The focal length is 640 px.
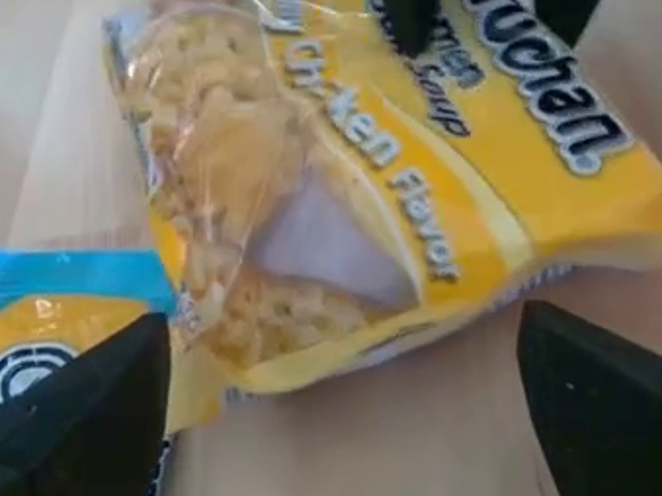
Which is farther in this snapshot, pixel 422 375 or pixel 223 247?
pixel 422 375

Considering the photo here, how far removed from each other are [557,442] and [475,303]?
2.6 cm

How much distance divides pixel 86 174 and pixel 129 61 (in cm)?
5.8

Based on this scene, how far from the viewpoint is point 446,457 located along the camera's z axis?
0.13 meters

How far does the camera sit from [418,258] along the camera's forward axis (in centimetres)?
11.3

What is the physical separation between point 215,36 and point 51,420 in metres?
0.11

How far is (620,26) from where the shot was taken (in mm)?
185

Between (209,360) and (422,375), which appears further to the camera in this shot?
(422,375)

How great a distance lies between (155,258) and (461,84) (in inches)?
3.15

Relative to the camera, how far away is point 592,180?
11.7 centimetres

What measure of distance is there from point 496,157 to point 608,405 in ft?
0.17

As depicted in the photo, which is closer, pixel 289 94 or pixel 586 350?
pixel 586 350

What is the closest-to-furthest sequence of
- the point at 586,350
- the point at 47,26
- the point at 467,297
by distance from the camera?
the point at 586,350
the point at 467,297
the point at 47,26

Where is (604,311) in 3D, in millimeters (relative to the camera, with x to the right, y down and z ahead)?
(58, 14, 142)

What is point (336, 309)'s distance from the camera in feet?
0.38

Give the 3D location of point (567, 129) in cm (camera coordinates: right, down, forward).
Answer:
(4.4, -2.2, 12.3)

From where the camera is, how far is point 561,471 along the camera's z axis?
9.8 cm

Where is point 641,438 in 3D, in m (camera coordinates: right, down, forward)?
(0.037, 0.023, 0.080)

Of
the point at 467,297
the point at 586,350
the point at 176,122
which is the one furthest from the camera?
the point at 176,122

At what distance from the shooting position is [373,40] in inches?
5.58

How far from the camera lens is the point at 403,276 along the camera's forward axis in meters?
0.11

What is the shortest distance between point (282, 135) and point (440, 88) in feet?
0.11

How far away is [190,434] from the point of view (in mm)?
144
